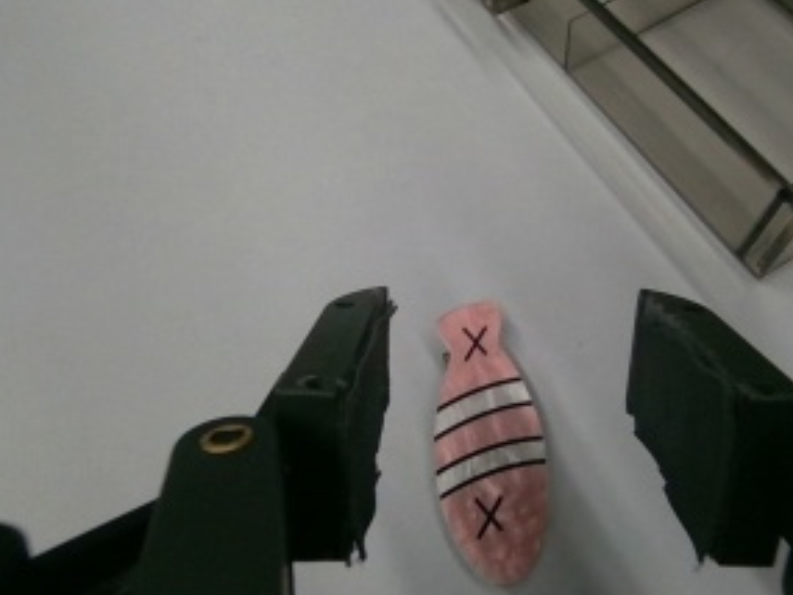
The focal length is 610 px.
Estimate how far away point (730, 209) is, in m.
0.137
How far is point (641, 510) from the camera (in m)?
0.124
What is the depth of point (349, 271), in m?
0.153
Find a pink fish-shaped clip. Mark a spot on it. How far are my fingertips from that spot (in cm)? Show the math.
Where the fingertips would meet: at (497, 324), depth: about 11.2 cm
Pink fish-shaped clip: at (488, 435), depth: about 12.9 cm
Ahead = object depth - fingertip depth = 12.9 - 11.2 = 1.7 cm
Right of the fingertips: about -0.1 cm
Down from the fingertips: about 2.5 cm
Total distance = sqrt(ahead^2 + right^2 + down^2) = sqrt(1.7^2 + (-0.1)^2 + 2.5^2) = 3.0 cm
